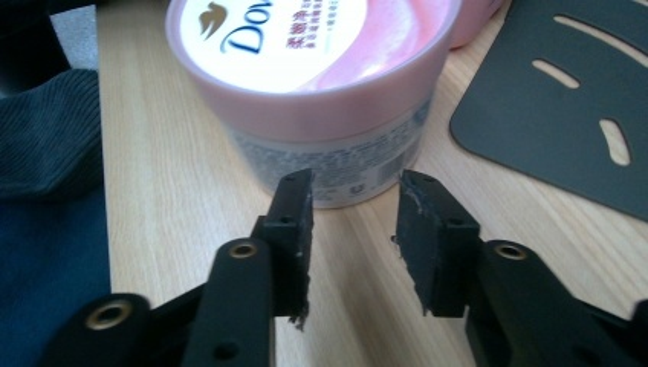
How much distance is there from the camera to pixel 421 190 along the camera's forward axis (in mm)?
88

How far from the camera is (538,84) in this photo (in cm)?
16.5

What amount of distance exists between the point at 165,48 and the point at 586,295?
258mm

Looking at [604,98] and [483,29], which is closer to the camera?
[604,98]

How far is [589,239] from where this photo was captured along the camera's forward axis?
5.01 inches

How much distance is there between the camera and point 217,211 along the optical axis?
15.2 centimetres

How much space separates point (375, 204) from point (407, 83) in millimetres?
61

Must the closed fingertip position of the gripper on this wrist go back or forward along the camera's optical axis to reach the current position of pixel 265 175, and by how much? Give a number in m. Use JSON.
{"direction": "forward", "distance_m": 0.023}

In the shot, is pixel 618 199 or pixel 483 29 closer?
pixel 618 199

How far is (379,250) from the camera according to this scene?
0.13 metres

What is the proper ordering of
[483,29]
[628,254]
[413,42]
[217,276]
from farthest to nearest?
[483,29], [628,254], [413,42], [217,276]

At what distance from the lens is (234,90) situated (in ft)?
0.31

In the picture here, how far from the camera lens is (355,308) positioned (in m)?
0.12

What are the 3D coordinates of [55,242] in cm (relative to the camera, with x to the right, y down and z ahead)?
(-14.9, 3.3, 18.3)

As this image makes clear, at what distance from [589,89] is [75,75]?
0.964 feet

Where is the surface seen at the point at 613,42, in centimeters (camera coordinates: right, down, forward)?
(15.4, -7.5, 17.5)

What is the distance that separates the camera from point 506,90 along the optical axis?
16.5cm

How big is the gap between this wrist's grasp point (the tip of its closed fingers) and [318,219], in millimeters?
35

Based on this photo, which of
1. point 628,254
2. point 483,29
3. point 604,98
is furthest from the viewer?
point 483,29

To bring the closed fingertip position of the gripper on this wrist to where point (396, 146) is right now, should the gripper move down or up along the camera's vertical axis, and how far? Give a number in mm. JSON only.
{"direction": "up", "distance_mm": 19}

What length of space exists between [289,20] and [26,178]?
191 millimetres

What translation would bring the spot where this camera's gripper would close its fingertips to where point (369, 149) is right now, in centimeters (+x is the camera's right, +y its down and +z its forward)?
(0.7, -1.8, 0.2)

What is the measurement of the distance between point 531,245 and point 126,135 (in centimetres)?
20.5

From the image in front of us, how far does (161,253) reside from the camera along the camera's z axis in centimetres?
14.5

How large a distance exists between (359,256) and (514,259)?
7.2 centimetres

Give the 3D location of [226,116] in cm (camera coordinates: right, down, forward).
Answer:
(-3.2, -2.2, 10.8)

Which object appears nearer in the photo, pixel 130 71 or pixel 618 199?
pixel 618 199
